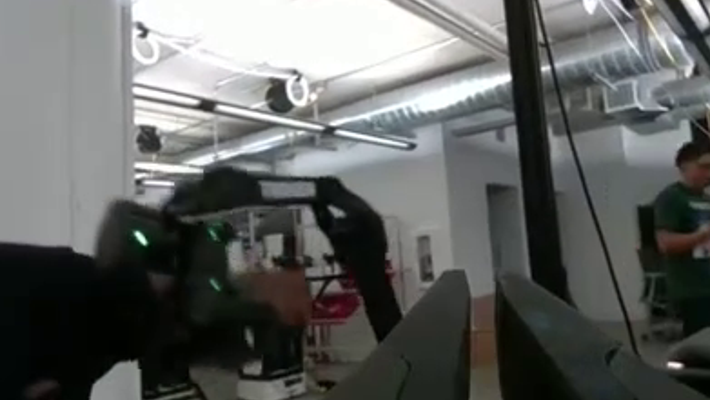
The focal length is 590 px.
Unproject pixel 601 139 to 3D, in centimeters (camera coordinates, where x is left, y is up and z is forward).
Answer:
(-225.4, 55.3, 515.7)

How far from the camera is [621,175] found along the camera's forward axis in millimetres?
5069

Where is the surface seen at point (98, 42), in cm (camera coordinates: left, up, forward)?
(119.6, 74.3, 295.5)

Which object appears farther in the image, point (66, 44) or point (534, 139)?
point (66, 44)

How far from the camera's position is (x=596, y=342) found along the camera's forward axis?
0.071 meters

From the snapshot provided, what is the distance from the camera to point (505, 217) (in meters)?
5.898

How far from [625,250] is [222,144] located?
3.935m

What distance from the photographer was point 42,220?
2.670 m

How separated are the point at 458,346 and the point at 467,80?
5220 mm

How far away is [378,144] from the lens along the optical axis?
232.09 inches

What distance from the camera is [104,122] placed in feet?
9.597

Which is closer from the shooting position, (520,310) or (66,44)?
(520,310)

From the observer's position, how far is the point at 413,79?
530.9 cm

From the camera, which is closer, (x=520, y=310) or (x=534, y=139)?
(x=520, y=310)

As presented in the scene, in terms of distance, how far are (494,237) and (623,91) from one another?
1.877 meters

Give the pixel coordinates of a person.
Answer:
[694, 231]

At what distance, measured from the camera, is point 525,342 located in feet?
0.276

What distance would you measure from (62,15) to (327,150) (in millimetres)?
3330
